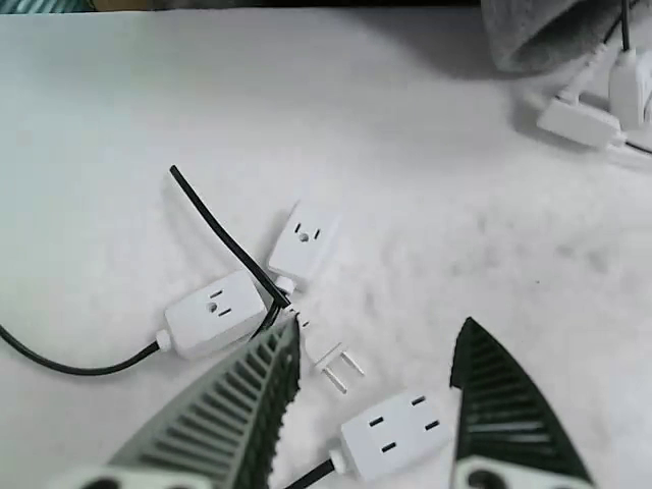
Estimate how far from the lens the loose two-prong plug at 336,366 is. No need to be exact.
That's 23cm.
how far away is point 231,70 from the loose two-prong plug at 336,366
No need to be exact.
Approximately 20cm.
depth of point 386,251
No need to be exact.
Roughly 26cm.
